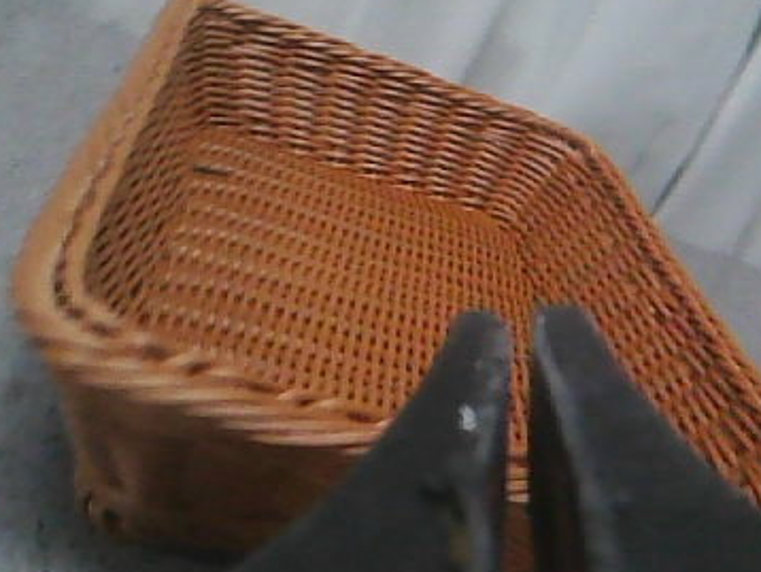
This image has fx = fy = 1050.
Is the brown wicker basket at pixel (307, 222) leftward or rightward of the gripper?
Left.

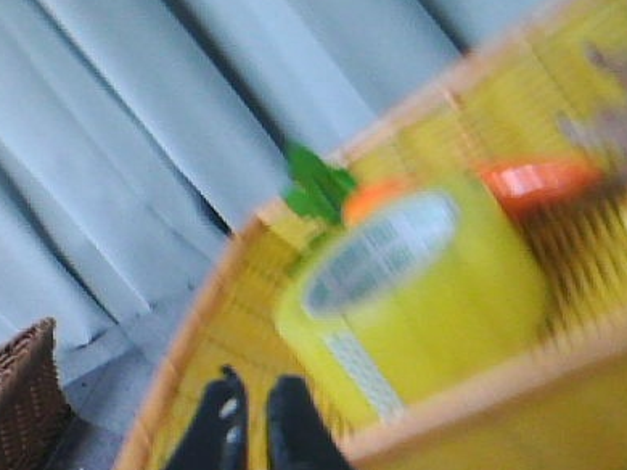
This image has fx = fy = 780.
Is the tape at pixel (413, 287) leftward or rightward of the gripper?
Right.

